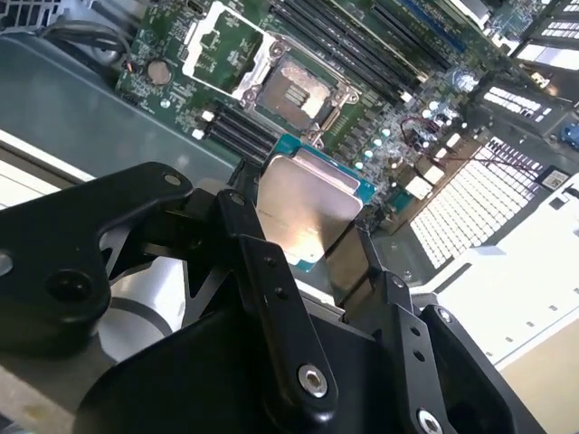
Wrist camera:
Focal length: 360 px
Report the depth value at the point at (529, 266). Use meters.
0.478
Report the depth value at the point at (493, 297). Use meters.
0.507
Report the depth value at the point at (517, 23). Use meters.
0.307
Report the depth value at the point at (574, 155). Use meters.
0.240
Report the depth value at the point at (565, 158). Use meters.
0.243
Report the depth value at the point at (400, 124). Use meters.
0.350
